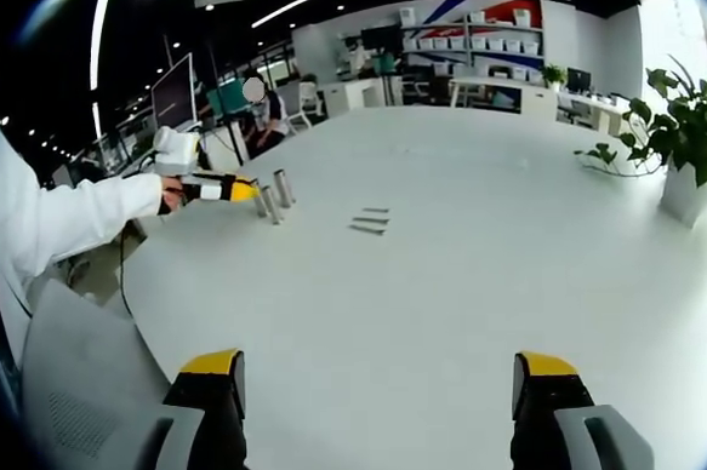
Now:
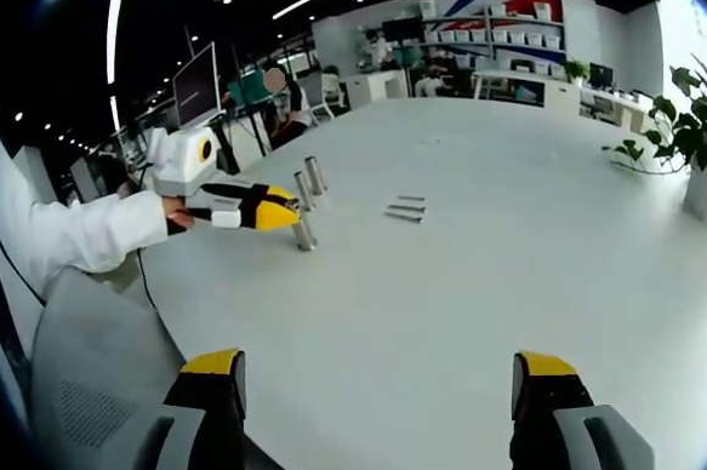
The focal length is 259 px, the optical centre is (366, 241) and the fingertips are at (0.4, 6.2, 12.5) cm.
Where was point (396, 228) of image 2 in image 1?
[362, 239]
